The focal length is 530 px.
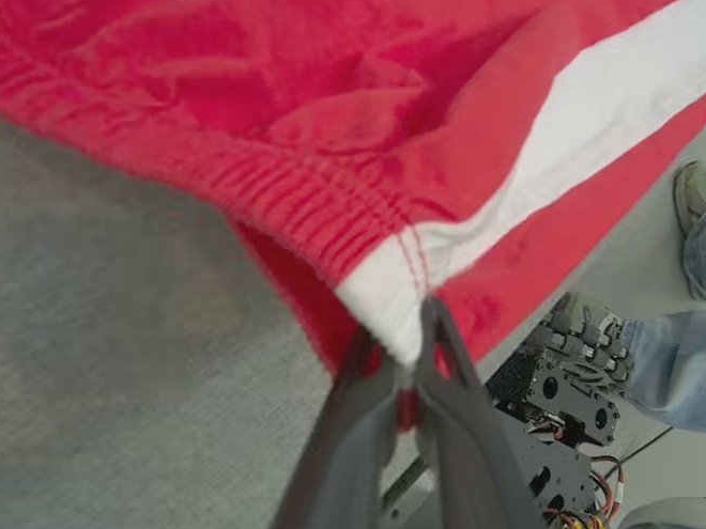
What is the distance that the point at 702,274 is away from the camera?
40.74 inches

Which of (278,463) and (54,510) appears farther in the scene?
(278,463)

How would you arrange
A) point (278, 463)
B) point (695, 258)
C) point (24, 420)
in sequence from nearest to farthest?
point (24, 420) → point (278, 463) → point (695, 258)

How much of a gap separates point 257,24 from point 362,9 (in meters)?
0.04

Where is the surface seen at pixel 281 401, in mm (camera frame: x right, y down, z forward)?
(-25, 49, 189)

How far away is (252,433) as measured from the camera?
0.604 ft

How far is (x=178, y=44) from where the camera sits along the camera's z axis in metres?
0.16

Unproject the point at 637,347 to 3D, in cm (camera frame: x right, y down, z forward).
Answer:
(42.6, 12.4, 75.0)

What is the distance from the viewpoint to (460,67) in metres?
0.20

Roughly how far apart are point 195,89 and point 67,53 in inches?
1.31

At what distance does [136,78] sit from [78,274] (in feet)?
0.19

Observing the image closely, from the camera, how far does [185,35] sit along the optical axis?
15.9 centimetres

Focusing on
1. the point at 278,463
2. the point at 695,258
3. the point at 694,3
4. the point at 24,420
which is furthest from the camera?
the point at 695,258

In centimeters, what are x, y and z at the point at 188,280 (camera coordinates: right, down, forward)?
(-5.1, 0.5, 16.7)

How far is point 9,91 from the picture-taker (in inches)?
5.32

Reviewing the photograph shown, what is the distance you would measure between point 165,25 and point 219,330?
9.3 cm

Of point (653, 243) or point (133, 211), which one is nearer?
point (133, 211)

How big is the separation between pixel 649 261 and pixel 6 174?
1.22m

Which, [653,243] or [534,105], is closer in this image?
[534,105]

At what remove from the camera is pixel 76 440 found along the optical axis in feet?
0.50

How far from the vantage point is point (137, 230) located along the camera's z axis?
159mm

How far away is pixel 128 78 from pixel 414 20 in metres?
0.10

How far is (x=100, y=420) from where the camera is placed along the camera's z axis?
156 millimetres
